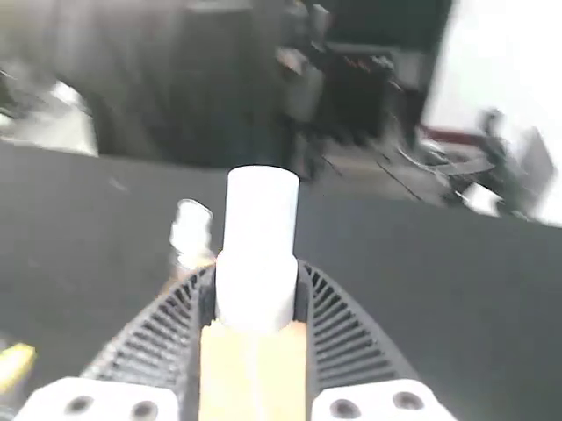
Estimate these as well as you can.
[request] Find the depth of the spot at (x=126, y=97).
[reply] 656 mm.
[request] Which object, the spot at (x=405, y=296) or the spot at (x=35, y=188), has more distance to the camera?
[reply] The spot at (x=35, y=188).
[request] How far is the spot at (x=388, y=160) from the spot at (x=133, y=122)?
[reply] 1202 mm.
[request] Need to know the nearer one: the spot at (x=526, y=77) or the spot at (x=133, y=122).
[reply] The spot at (x=133, y=122).
[request] How distant is the spot at (x=526, y=77) from the spot at (x=126, y=97)?
[reply] 1328 mm.
[request] Straight-line distance, the spot at (x=405, y=296) to the spot at (x=35, y=188)?
[reply] 518 mm.
[request] How far back from the lens is the spot at (x=388, y=160)?
[reply] 1653 mm.
[request] Please tell me the depth of the spot at (x=222, y=74) as seen from the camera.
[reply] 666 mm.
